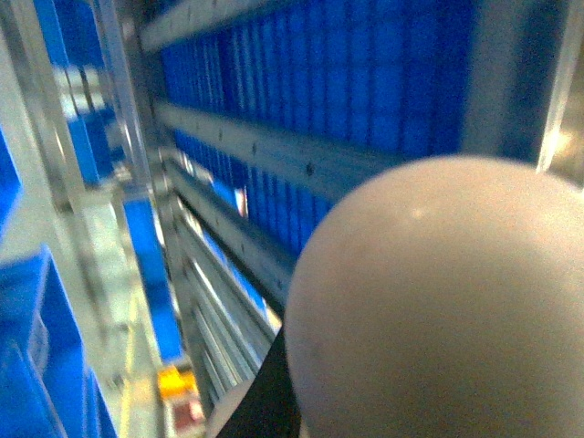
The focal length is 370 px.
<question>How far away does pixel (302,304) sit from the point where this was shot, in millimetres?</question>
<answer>78</answer>
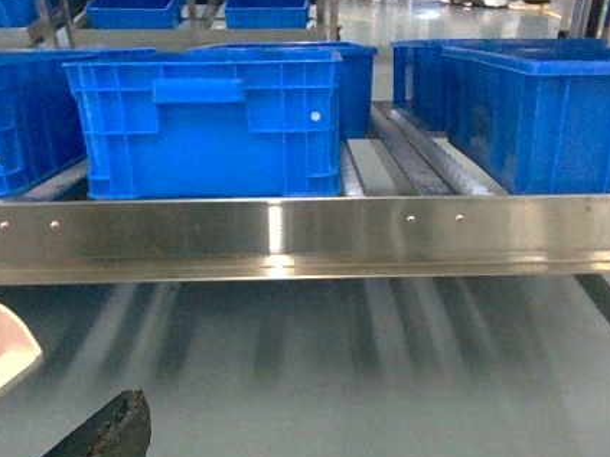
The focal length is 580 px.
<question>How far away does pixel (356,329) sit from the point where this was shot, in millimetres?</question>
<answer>1061</answer>
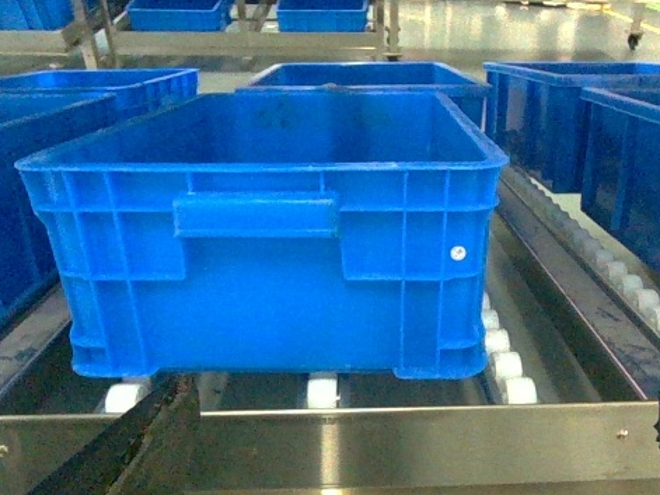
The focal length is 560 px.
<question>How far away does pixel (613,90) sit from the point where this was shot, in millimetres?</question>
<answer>757</answer>
